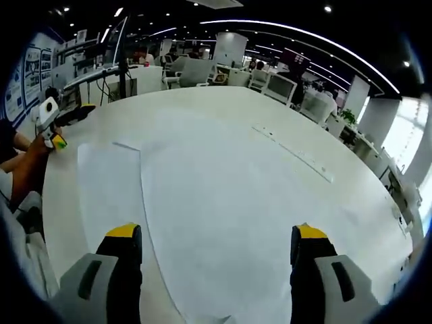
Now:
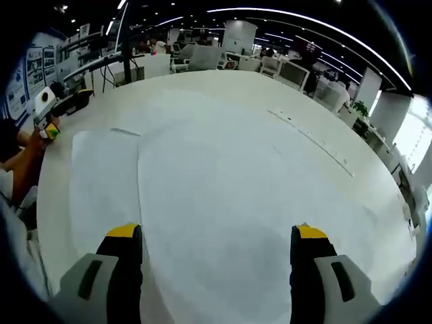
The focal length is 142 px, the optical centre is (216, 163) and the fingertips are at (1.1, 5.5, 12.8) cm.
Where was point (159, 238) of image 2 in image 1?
[164, 243]
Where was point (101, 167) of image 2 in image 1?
[107, 178]
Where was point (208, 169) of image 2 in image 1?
[201, 180]
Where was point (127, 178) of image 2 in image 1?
[132, 189]
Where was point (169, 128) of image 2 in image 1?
[166, 143]
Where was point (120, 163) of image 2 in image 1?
[124, 175]
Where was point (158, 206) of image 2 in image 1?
[161, 214]
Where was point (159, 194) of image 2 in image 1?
[162, 203]
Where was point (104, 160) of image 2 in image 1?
[109, 172]
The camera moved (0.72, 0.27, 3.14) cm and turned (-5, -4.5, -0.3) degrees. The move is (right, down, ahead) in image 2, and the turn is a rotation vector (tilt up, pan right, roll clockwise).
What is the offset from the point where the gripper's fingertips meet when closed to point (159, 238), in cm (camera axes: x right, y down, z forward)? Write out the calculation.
Same point in image 1: (164, 243)
Lens distortion: significant, but it mostly cancels in the depth
Corrected for the turn = (164, 243) rotated by (5, 4.5, 0.3) degrees = (178, 225)
Shift in x = 178 - 159 = 19 px
Pixels from centre = 178 - 216 = -38 px
Depth = (focal length * move right - pixels from centre * move ahead) / shift = (142 * 0.72 - (-38) * 3.14) / 19 = (102.24 - (-119.32)) / 19 = 221.56 / 19 = 11.7 cm
Right of the camera: about -5.5 cm
Down from the camera: about 7.3 cm
Offset = (right, down, depth) - fingertips = (-5.5, 7.3, 11.7) - (1.1, 5.5, 12.8) = (-6.6, 1.8, -1.1) cm
Between the fingers? no
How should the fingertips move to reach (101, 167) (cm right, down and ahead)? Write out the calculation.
Same point in image 1: (107, 178)
Lens distortion: too large to triangulate
Depth: about 15.6 cm
Right of the camera: about -16.6 cm
Down from the camera: about 0.5 cm
Offset = (right, down, depth) - fingertips = (-16.6, 0.5, 15.6) - (1.1, 5.5, 12.8) = (-17.7, -5.0, 2.8) cm
Between the fingers? no
